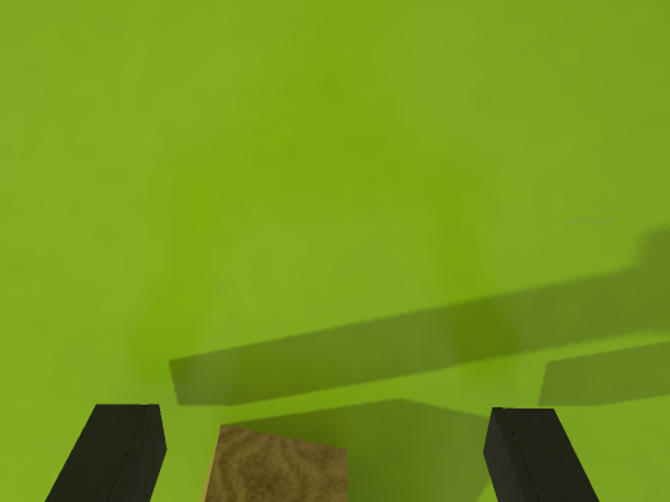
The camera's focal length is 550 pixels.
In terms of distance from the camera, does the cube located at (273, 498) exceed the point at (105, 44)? Yep
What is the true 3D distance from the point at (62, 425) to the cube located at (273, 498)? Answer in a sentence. That's roughly 2.1in.
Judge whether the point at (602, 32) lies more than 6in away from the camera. Nope
